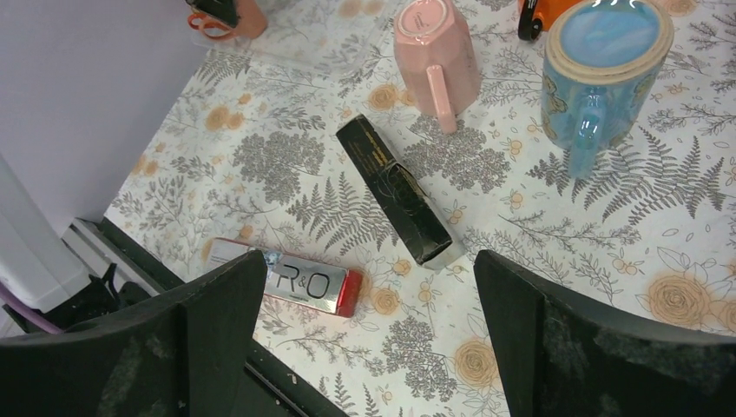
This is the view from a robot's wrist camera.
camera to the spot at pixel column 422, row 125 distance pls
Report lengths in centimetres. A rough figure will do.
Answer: Its depth is about 45 cm.
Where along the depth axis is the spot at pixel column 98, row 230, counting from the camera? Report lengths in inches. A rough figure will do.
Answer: It's 25 in away.
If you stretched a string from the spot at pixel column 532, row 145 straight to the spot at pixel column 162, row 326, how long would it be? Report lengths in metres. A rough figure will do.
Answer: Roughly 0.39 m.
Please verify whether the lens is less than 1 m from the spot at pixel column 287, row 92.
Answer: yes
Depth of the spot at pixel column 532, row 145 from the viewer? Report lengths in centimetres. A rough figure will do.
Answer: It's 39 cm away.
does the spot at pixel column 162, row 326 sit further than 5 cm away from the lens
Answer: yes
